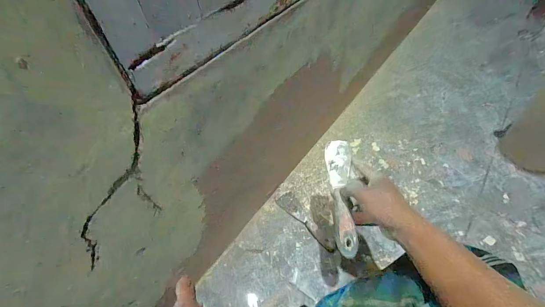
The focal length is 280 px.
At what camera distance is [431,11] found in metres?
0.997

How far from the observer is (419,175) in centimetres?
70.2

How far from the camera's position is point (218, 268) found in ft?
1.882

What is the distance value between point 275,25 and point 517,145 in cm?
85.5

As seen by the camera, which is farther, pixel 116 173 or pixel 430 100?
pixel 430 100

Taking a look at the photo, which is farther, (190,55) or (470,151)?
(470,151)

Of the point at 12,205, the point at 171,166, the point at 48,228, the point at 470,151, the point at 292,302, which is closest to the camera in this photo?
the point at 12,205

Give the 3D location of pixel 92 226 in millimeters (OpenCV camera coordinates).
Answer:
(-189, 77, 290)

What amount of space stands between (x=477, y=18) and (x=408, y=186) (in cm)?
63.9

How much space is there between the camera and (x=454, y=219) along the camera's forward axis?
0.622 metres

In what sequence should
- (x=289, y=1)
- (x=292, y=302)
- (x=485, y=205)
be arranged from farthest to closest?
(x=485, y=205), (x=292, y=302), (x=289, y=1)

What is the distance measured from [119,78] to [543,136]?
1.016m

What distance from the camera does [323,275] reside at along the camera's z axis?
0.562 meters

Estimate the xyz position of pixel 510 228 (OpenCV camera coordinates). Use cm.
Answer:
(52.2, 16.4, 60.4)

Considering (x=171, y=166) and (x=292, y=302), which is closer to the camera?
(x=171, y=166)

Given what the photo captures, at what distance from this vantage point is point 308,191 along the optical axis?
683 millimetres

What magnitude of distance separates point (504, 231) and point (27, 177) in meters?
0.816

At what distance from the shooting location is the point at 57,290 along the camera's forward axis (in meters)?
0.291

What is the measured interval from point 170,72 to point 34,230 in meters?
0.189

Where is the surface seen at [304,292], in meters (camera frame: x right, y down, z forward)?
(0.064, 0.274, 0.542)

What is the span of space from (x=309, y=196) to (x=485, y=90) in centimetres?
67.3

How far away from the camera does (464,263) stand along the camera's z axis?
32.2 centimetres

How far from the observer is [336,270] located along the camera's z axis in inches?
22.31
